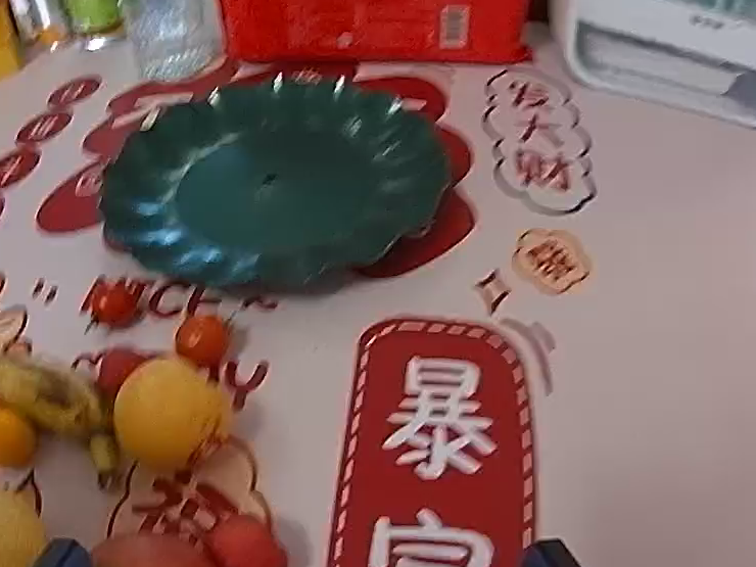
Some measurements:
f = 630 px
Operator: To drag the round yellow fruit at (x=170, y=417) away from the banana, should I pull it rightward in the picture?
(A) yes (B) no
Robot: (A) yes
Operator: Suppose a robot labels objects in order along a horizontal pass, and the round yellow fruit at (x=170, y=417) gets an earlier label than the banana. Did it start at the left or right?
(A) right (B) left
Robot: (A) right
